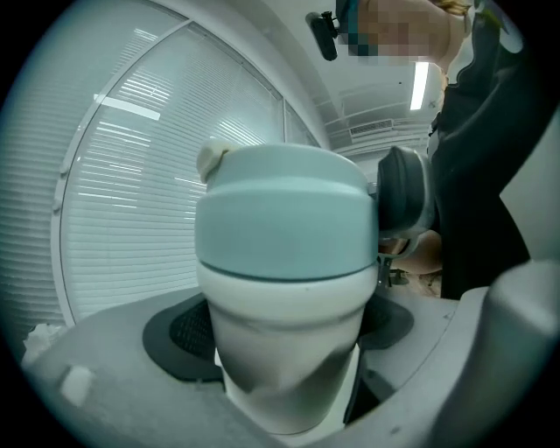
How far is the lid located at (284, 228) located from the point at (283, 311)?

3.5 cm

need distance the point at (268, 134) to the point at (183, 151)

63.1 cm

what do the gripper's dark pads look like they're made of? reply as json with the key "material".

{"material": "rubber or soft plastic"}

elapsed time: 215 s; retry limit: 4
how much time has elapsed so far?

215 s have elapsed so far.

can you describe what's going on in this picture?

a cup with a pale blue-green top and a white lower part is right in front of the camera, between the dark pads of a gripper. behind it are windows with white blinds on the left, and a person in dark clothes with a blurred face is on the right. there's a bright strip light on the ceiling.

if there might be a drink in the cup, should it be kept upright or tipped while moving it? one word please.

upright

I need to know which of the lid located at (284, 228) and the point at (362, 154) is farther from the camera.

The point at (362, 154)

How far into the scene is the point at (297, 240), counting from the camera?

5.0 cm

